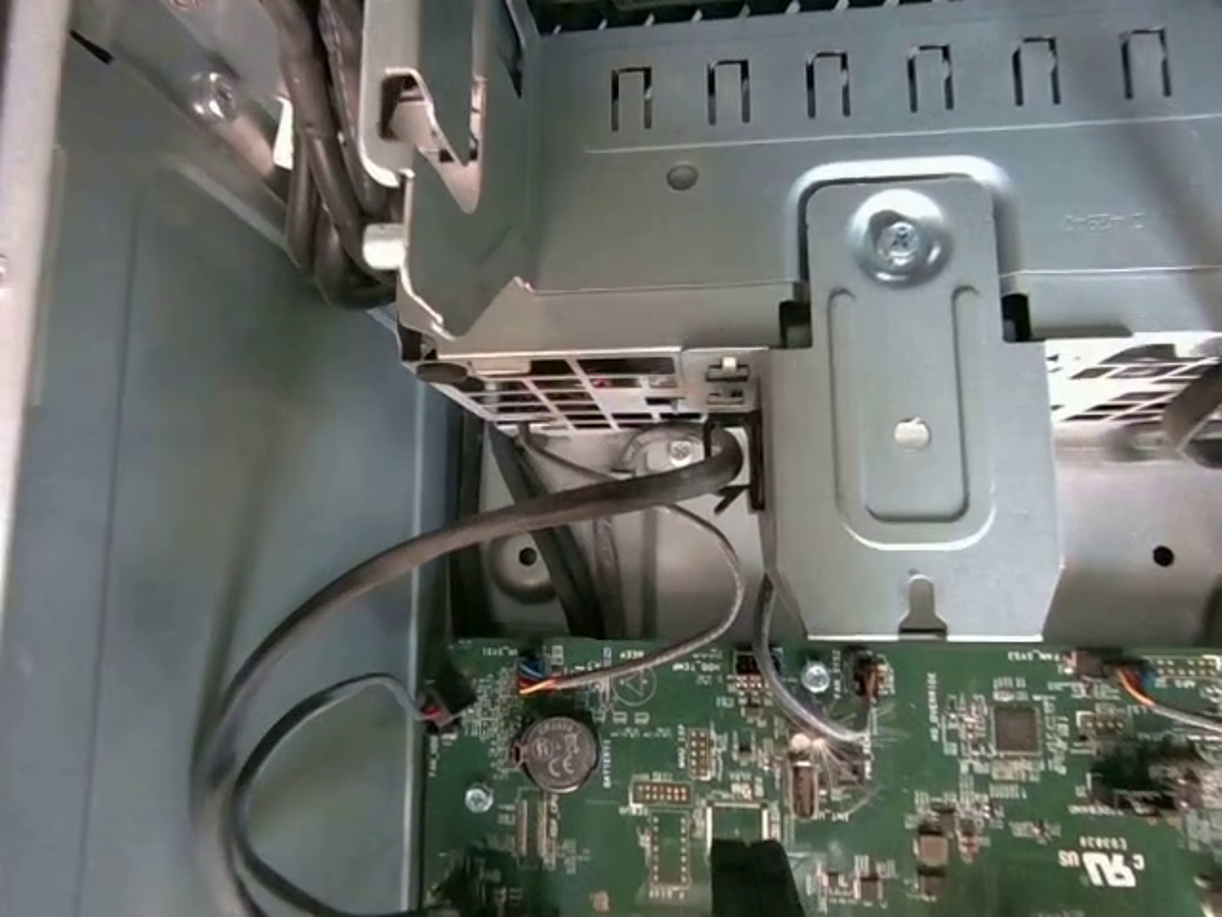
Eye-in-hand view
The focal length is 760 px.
[request] Is the breadth of the grey metal bracket @ (909, 430) smaller than 34 millimetres? (Y/N)
[reply] N
[request] How long does the grey metal bracket @ (909, 430) measure from end to end? A rough figure will do. Say it as you would aloud.
[reply] eighty-one millimetres
[request] which of the grey metal bracket @ (909, 430) and the green board @ (969, 810) does the camera see from farther away
[reply] the green board
